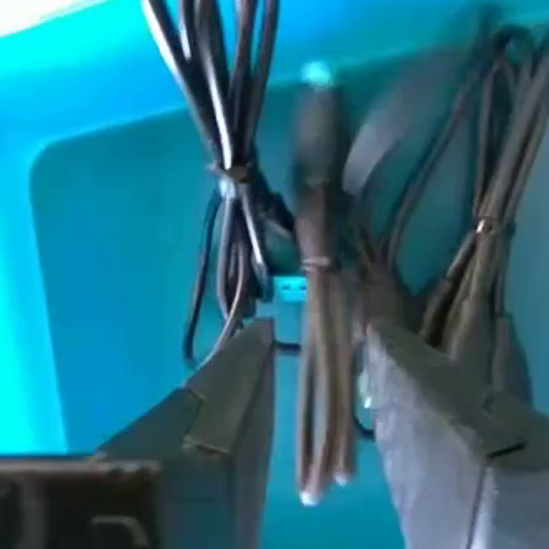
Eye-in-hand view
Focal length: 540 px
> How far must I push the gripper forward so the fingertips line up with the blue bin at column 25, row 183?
The along-axis distance from the fingertips to the blue bin at column 25, row 183 works out to 10.4 centimetres.
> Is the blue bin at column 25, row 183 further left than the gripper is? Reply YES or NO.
YES
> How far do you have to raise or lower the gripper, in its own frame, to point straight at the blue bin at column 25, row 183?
Aligning the fingers with the blue bin at column 25, row 183, as seen in the wrist camera, takes a vertical move of 1.1 centimetres up.
